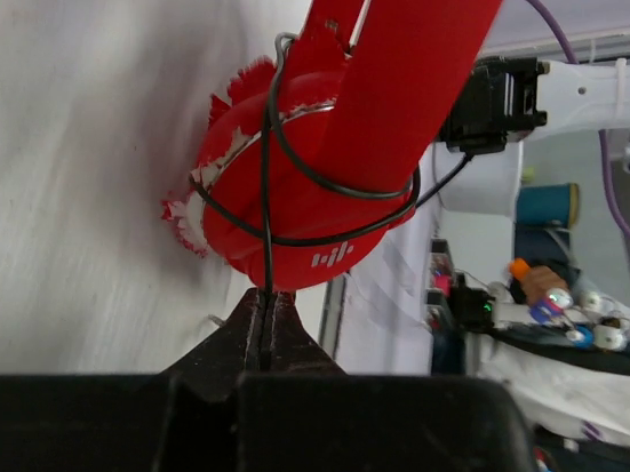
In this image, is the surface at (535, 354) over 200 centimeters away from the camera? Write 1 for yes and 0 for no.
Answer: 0
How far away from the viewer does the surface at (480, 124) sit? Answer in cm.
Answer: 44.0
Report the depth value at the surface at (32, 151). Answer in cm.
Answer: 12.9
